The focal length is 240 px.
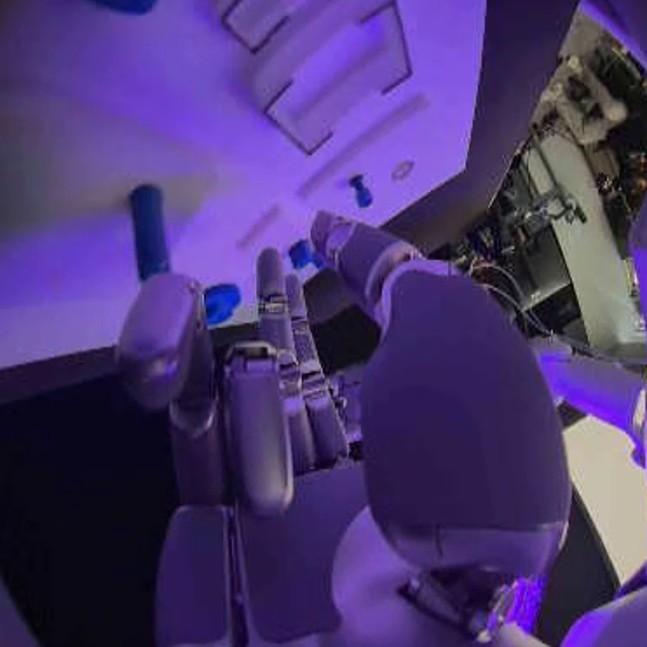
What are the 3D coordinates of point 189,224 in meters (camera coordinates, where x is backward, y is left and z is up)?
(-0.139, 0.090, 0.052)

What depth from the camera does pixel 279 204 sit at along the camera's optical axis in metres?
0.176

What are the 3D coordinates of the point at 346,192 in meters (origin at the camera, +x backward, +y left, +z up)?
(-0.194, -0.018, 0.092)

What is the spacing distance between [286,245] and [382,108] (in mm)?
137

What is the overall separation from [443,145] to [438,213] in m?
0.197

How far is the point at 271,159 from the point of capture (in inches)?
5.20

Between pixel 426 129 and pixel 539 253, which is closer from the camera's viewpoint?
pixel 426 129

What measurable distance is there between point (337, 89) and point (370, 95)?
0.064 ft

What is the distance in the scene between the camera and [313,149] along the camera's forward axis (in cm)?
11.6

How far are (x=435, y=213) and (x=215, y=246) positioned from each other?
347 mm

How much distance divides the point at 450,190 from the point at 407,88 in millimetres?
233

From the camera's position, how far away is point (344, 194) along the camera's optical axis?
197 millimetres

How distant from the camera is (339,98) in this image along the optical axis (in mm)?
94

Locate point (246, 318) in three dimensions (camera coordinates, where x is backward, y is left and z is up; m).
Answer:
(-0.387, 0.129, 0.007)

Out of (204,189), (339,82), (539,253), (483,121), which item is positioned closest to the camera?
(339,82)

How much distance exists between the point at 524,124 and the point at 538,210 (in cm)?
135.0

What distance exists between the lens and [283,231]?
208 mm

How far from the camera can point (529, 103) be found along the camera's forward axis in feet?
0.493

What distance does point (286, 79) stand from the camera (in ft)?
0.254

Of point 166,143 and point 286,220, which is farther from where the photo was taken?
point 286,220

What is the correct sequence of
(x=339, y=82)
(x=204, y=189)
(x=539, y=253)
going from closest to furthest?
1. (x=339, y=82)
2. (x=204, y=189)
3. (x=539, y=253)

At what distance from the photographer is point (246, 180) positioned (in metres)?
0.138

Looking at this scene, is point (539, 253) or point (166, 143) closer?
point (166, 143)
